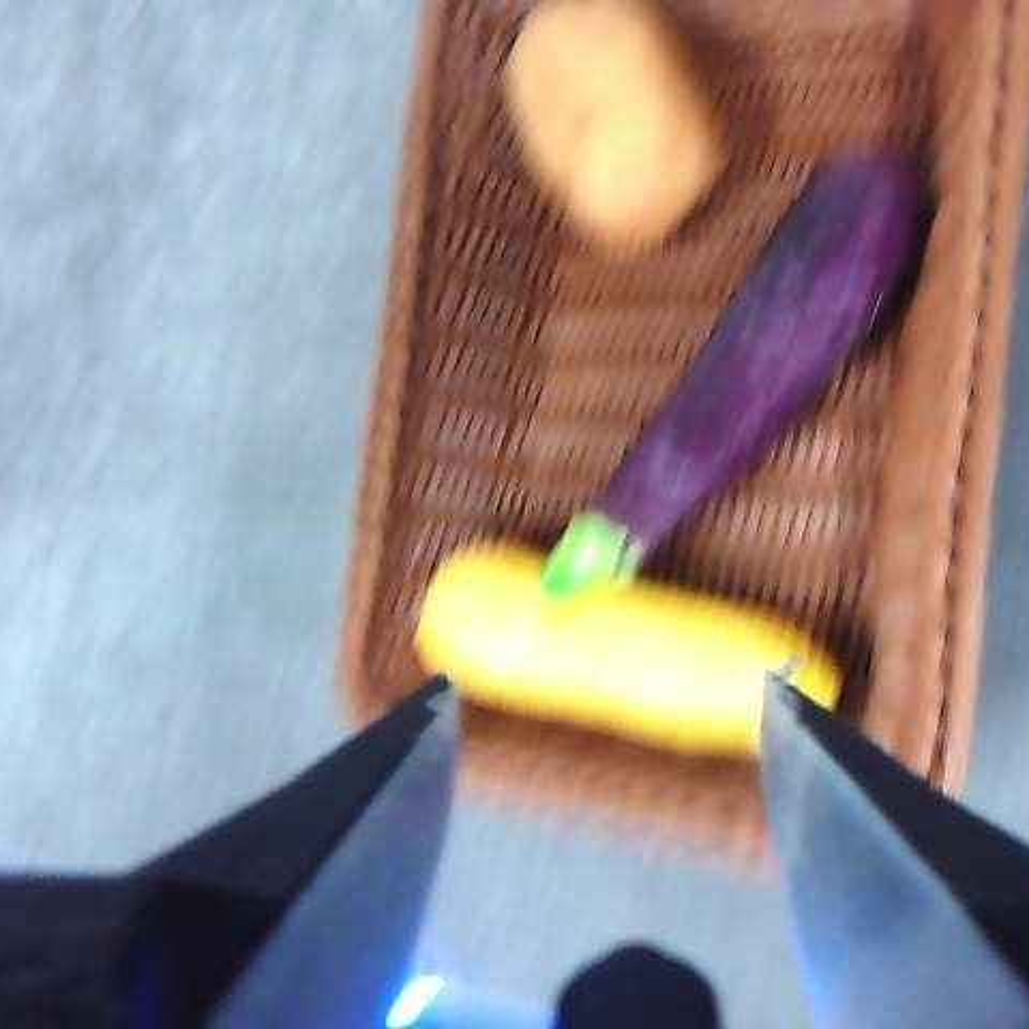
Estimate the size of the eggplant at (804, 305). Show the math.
Physical span: about 14.7 cm
Edges: (616, 577), (908, 156)
Span in pixels = sqrt((908 - 616)^2 + (577 - 156)^2) = 512 px
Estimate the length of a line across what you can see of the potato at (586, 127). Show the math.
Physical span: about 5.7 cm
Edges: (527, 156), (693, 77)
Span in pixels = sqrt((693 - 527)^2 + (156 - 77)^2) = 184 px
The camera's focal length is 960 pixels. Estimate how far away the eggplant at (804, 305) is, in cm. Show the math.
Depth = focal length * physical span / span in pixels = 960 * 14.7 / 512 = 27.6 cm
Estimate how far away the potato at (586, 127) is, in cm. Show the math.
Depth = focal length * physical span / span in pixels = 960 * 5.7 / 184 = 29.7 cm
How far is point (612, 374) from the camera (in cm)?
33.9
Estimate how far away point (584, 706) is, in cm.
29.1
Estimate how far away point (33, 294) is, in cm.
48.8
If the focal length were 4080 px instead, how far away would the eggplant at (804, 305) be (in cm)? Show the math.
Depth = focal length * physical span / span in pixels = 4080 * 14.7 / 512 = 117.1 cm
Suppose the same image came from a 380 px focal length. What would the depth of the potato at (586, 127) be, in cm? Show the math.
Depth = focal length * physical span / span in pixels = 380 * 5.7 / 184 = 11.8 cm
